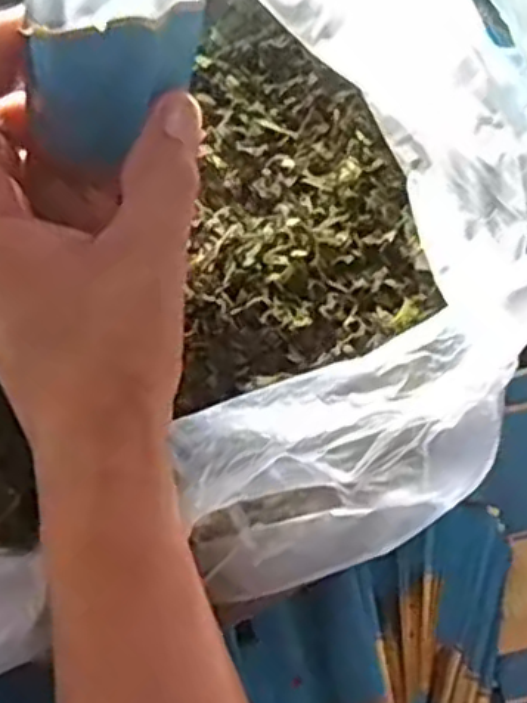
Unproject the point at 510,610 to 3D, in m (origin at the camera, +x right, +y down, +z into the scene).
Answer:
(0.111, 0.117, 0.367)

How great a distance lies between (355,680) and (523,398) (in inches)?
6.18

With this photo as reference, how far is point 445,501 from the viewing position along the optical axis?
28.5 centimetres

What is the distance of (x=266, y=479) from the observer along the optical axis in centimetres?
29.0

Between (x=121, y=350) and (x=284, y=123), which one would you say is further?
(x=284, y=123)

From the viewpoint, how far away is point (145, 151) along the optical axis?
251mm

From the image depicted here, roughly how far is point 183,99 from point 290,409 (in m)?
0.10

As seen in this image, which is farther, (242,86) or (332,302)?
(242,86)

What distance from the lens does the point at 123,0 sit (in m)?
0.26

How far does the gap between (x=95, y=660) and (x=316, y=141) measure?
0.22 m

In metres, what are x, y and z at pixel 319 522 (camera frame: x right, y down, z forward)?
(0.020, 0.061, 0.297)

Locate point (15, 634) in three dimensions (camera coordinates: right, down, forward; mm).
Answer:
(-79, 90, 276)

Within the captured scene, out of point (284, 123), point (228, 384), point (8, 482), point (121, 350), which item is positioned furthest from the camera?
point (284, 123)

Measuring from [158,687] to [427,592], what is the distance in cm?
13.4

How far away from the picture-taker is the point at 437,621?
346 millimetres

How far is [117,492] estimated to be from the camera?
0.875ft

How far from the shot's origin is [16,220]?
0.834 feet

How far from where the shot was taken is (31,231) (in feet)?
0.83

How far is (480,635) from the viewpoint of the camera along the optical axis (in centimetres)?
35.1

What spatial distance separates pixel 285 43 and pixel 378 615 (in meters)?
0.24

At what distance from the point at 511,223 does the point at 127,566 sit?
6.98 inches

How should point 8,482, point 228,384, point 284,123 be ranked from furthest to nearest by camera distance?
point 284,123, point 228,384, point 8,482

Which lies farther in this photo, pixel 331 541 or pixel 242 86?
pixel 242 86
